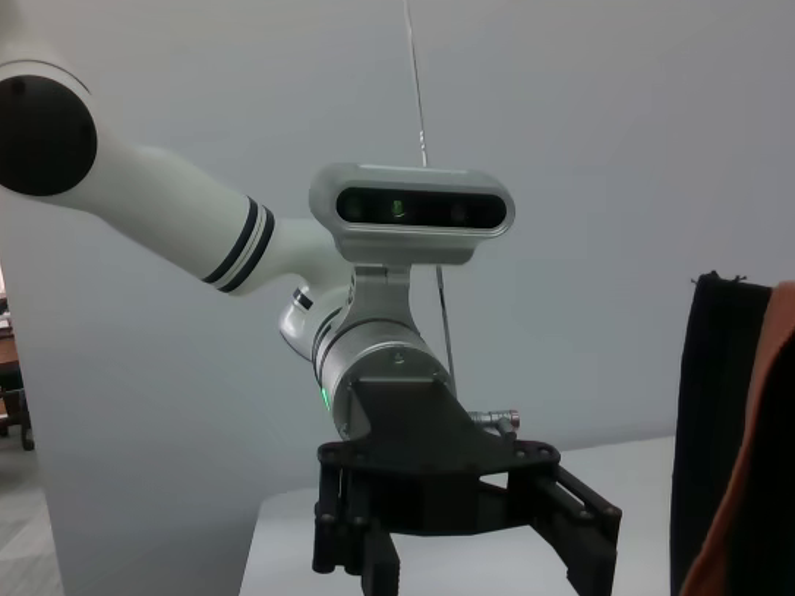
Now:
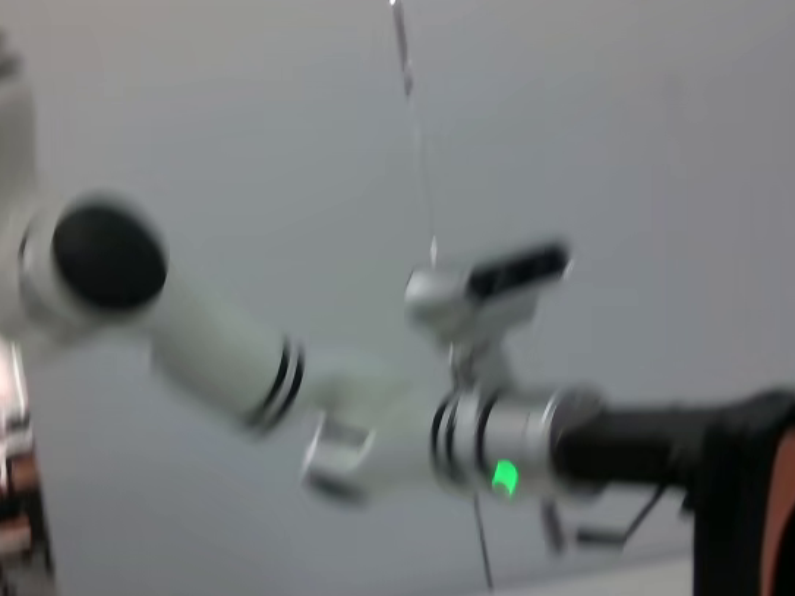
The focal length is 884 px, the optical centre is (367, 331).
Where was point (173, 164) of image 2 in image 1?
[154, 25]
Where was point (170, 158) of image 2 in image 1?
[151, 18]
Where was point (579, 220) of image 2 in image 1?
[574, 104]
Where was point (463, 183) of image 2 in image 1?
[457, 60]
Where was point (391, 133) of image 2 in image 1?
[385, 2]
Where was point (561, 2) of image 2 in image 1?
out of view
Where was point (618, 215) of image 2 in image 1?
[615, 101]
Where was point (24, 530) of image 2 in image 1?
[0, 414]
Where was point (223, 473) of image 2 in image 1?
[201, 350]
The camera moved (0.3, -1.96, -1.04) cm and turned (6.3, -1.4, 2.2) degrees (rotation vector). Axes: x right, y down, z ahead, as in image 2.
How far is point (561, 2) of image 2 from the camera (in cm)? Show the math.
Same point in image 1: out of view, so can't triangulate
Depth: about 81.1 cm
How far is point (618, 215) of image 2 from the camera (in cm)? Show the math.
Same point in image 1: (615, 101)
Lens distortion: small
With the camera's turn undone = (615, 101) rotated by (-6.3, 1.4, -2.2) degrees = (625, 192)
Shift in y = 192 - 215 = -23 px
Pixels from centre = 192 - 331 = -139 px
Depth = (focal length * move down - pixels from centre * move ahead) / shift = (884 * (-1.96) - (-139) * (-1.04)) / (-23) = (-1732.64 - 144.56) / (-23) = -1877.2 / (-23) = 81.6 cm
